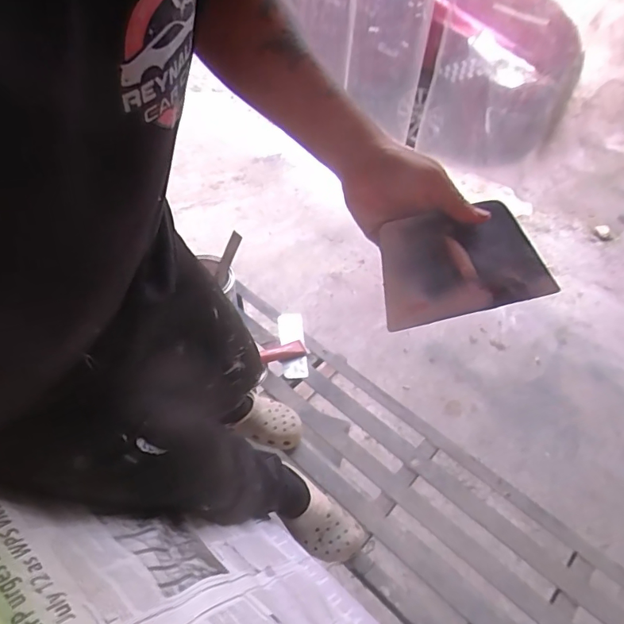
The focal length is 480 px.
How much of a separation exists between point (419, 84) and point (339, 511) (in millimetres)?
2390

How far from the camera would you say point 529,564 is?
1.007 metres

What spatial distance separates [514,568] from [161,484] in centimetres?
82.1

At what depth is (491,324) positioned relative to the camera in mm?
2710

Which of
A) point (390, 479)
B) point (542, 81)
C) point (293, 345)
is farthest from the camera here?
point (542, 81)

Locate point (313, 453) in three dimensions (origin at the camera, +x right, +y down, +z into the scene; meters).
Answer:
(0.003, 0.333, 1.128)

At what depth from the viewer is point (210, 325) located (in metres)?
0.619

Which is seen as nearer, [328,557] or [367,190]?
[367,190]

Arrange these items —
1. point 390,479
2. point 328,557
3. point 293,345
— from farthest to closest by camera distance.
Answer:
point 293,345
point 390,479
point 328,557

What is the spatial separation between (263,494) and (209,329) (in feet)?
1.291

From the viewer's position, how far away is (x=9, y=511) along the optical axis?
432 millimetres

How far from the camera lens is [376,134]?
40.5cm

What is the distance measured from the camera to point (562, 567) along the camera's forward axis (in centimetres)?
101.0

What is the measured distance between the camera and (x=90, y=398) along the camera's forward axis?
0.440m

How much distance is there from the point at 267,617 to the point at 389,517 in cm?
57.9

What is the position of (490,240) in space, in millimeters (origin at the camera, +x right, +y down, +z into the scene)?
(149, -60, 400)

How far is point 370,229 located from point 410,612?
2.814 feet

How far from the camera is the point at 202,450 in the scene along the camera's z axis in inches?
24.38

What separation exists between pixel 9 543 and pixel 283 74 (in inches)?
18.06

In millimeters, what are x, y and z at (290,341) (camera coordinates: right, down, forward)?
(-61, 86, 1388)

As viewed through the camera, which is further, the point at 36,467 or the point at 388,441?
the point at 388,441

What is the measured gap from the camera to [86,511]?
504 millimetres

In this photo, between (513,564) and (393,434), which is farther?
(393,434)
